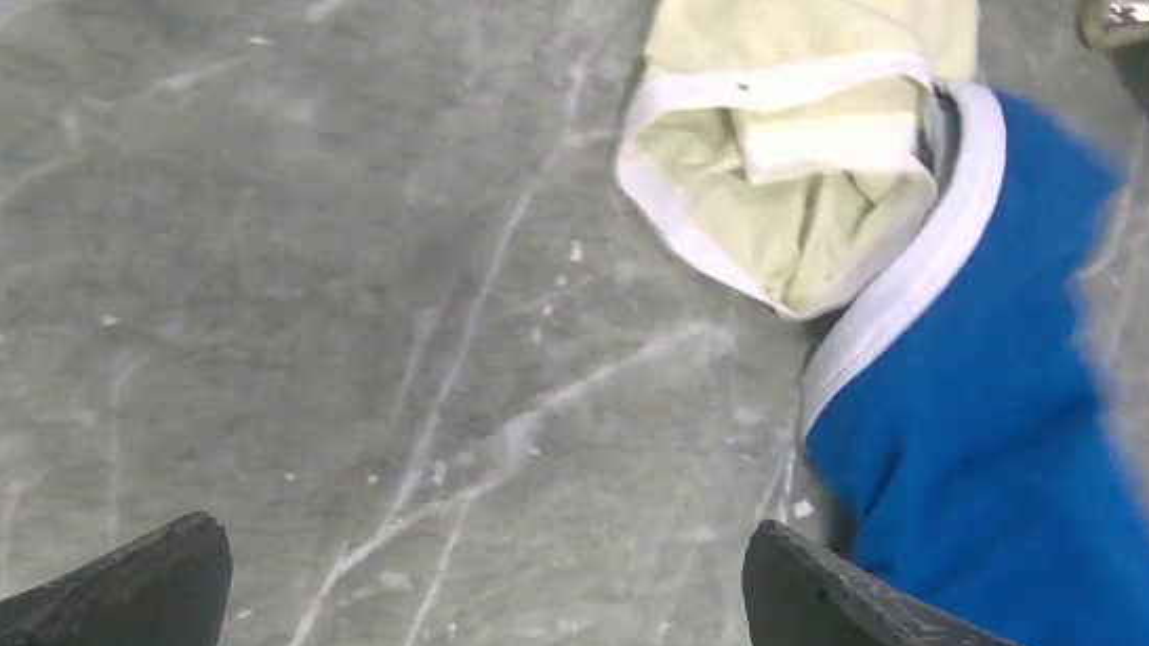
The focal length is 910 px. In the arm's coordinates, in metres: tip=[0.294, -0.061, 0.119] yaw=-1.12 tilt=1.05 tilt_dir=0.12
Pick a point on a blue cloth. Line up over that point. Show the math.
Blue cloth: pixel (994, 463)
Where the gripper would land: (294, 513)
Error right in the image ~ 0.234 m
Error up in the image ~ 0.018 m
Image right, in the arm's axes = (cos(yaw), sin(yaw)) = (cos(-1.12), sin(-1.12)) = (0.436, -0.900)
Image up, in the arm's axes = (-sin(yaw), cos(yaw)) = (0.900, 0.436)
Move = error right * image right + error up * image up = 0.234 * (0.436, -0.900) + 0.018 * (0.900, 0.436) = (0.118, -0.203) m
Target = tip + move = (0.294, -0.061) + (0.118, -0.203) = (0.412, -0.264) m
Length of the move = sqrt(0.118**2 + (-0.203)**2) = 0.235 m
Lined up before moving (within 0.02 m)? 0.235 >= 0.02, so no
